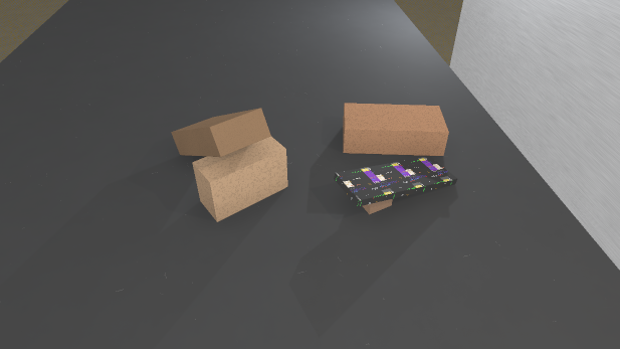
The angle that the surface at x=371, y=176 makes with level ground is 11 degrees.
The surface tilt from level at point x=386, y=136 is 90 degrees.
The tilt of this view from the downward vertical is 49 degrees.
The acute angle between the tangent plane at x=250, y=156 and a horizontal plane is 0 degrees.
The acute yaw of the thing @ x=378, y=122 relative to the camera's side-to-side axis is 3 degrees.
